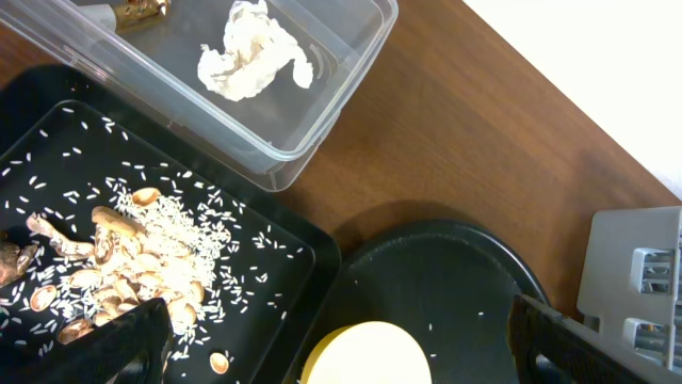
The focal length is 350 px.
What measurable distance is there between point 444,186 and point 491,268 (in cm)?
11.5

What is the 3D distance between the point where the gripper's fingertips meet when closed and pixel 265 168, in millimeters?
227

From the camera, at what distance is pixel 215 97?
1.038 ft

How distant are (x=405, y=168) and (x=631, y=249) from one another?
1.120 ft

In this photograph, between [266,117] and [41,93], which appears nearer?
[41,93]

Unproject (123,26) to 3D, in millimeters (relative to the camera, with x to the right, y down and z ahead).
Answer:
(-176, -134, 275)

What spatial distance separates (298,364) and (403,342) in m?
0.094

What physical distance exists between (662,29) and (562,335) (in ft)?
1.786

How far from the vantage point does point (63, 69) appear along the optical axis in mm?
243

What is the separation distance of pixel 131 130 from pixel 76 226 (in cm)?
8.5

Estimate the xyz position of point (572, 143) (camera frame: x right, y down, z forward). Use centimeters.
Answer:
(36.3, -7.8, 54.0)

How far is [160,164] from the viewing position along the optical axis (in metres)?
0.290

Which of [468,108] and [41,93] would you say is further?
[468,108]

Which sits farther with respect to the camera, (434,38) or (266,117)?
(434,38)

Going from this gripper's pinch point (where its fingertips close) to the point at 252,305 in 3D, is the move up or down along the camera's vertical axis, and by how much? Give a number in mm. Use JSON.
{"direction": "down", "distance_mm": 64}

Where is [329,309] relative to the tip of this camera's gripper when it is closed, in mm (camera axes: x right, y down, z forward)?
(-11, 77, 233)

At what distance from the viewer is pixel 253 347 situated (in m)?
0.296

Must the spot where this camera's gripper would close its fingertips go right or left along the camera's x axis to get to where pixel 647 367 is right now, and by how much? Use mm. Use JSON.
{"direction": "right", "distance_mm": 53}

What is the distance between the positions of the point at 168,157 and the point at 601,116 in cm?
64.3

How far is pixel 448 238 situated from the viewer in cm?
39.7

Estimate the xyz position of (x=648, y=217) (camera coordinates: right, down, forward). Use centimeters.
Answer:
(41.9, 3.3, 46.8)

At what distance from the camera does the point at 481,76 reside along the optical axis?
1.570 feet

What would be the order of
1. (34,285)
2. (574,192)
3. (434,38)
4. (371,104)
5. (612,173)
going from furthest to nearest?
(612,173) > (574,192) > (434,38) > (371,104) > (34,285)

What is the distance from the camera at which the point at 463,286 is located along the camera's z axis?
397mm

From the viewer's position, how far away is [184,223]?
0.289m

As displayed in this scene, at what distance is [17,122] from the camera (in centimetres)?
24.5

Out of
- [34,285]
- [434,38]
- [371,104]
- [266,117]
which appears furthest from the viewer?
[434,38]
